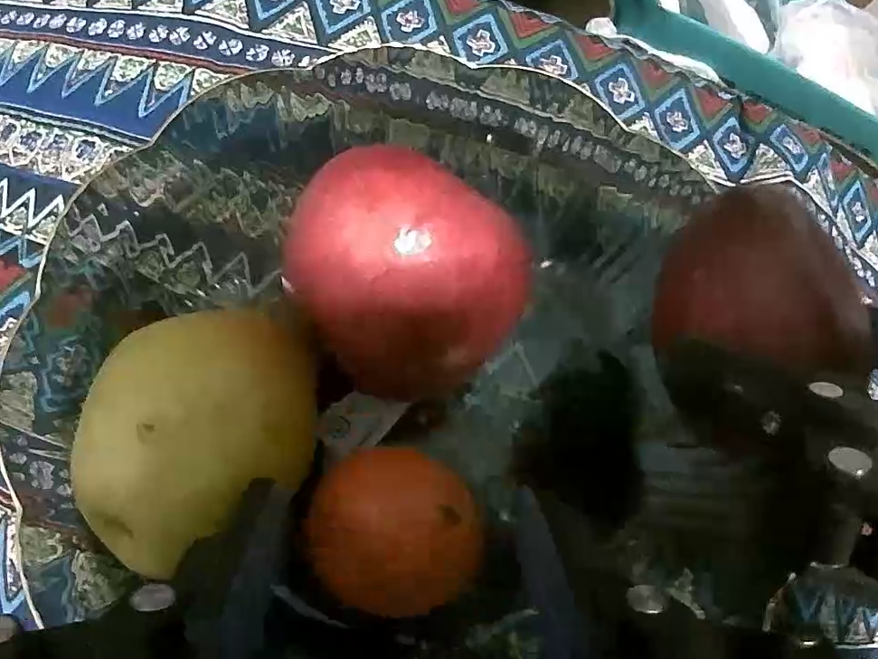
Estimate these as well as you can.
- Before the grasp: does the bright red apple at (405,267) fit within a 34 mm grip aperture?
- No.
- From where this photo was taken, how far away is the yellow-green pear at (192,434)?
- 115 mm.
